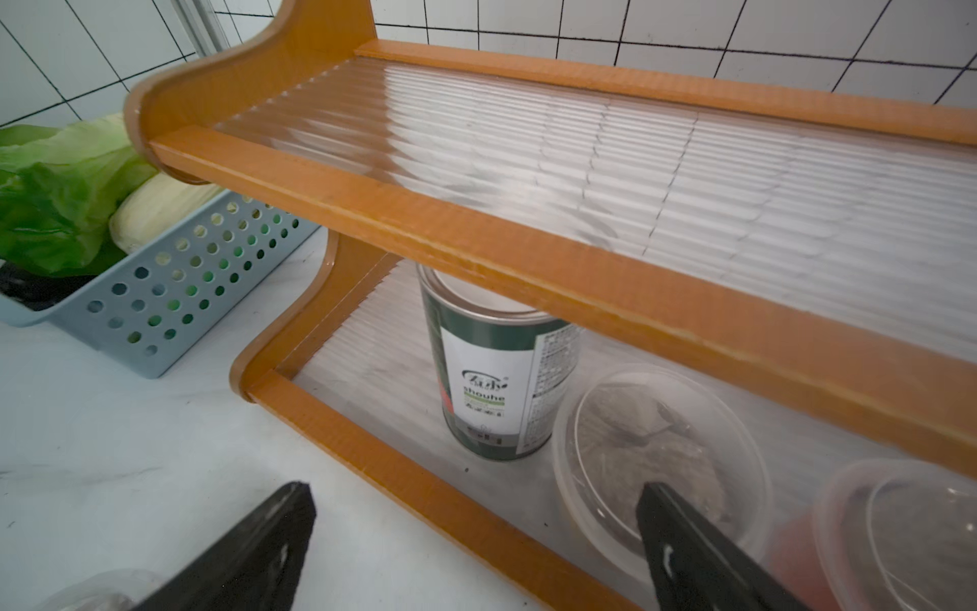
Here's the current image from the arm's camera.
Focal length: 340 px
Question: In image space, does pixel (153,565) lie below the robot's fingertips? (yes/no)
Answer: yes

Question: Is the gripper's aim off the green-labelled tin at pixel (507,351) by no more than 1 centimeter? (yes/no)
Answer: no

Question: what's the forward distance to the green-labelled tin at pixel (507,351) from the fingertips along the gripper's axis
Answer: ~1.4 inches

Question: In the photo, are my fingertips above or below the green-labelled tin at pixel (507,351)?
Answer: below

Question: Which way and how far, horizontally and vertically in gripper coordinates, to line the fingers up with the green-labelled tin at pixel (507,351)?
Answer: right by 0.4 inches, then up by 0.9 inches

